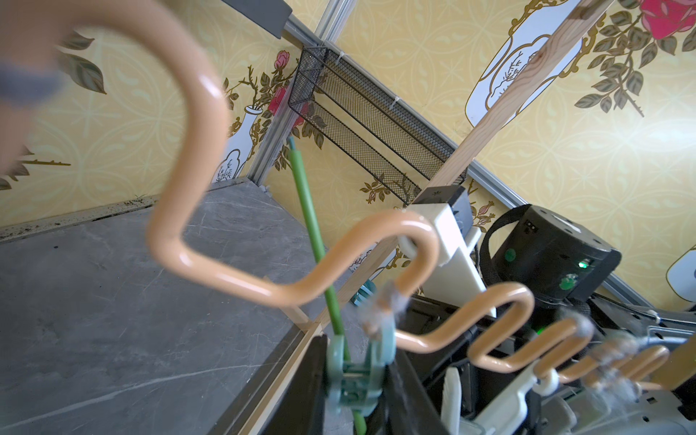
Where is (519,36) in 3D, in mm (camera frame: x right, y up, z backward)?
(364, 351, -521)

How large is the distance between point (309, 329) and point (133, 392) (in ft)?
0.809

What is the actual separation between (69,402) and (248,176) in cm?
58.4

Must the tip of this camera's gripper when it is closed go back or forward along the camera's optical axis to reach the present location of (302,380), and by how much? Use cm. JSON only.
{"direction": "back", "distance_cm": 2.6}

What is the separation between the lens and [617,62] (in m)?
0.486

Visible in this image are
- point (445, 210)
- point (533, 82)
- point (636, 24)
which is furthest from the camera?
point (636, 24)

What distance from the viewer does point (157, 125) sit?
1.375 feet

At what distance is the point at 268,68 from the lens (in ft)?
1.820

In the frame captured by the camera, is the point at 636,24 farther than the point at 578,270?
Yes

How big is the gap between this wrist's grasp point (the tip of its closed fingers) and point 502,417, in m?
0.094

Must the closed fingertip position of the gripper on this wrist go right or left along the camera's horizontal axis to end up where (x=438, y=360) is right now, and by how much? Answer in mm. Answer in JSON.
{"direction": "right", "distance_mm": 53}

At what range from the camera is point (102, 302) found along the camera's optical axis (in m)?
0.318

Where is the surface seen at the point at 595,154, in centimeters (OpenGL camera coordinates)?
(53.5, 11.5, -52.8)

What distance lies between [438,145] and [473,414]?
1.762 ft

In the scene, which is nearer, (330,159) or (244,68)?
(244,68)

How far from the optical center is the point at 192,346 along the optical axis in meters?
0.342

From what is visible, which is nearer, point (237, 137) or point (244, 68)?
point (244, 68)

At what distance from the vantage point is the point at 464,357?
14.8 centimetres

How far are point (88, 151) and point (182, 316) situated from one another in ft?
0.869

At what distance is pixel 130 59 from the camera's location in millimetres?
329

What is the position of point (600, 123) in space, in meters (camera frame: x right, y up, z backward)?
(0.532, 0.173, -0.514)

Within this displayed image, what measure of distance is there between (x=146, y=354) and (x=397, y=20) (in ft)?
2.469

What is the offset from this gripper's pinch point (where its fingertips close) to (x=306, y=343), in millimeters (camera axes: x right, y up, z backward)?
(-71, -153, -301)

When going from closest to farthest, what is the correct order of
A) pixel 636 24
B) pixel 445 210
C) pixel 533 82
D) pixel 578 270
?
pixel 445 210 → pixel 578 270 → pixel 533 82 → pixel 636 24

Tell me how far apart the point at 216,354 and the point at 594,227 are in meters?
0.799

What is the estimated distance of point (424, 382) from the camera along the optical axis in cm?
14.5

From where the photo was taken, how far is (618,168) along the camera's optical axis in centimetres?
52.1
